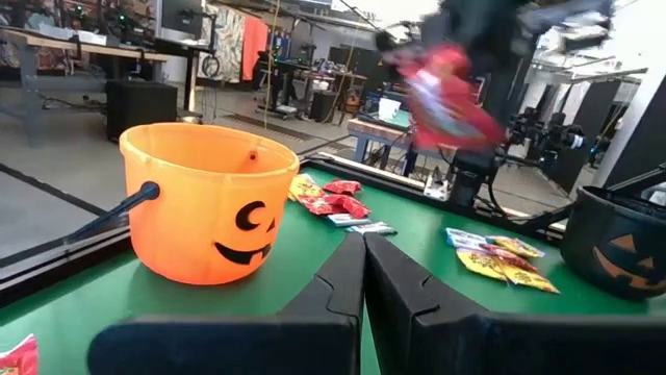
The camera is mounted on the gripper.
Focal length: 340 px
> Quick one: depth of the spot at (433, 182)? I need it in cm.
85.4 cm
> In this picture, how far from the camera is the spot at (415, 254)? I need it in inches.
20.2 in
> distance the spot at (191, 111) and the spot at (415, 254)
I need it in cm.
462.8 cm
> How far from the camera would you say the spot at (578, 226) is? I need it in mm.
553 mm
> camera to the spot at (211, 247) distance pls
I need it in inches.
12.1 in
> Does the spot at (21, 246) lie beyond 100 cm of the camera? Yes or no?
yes
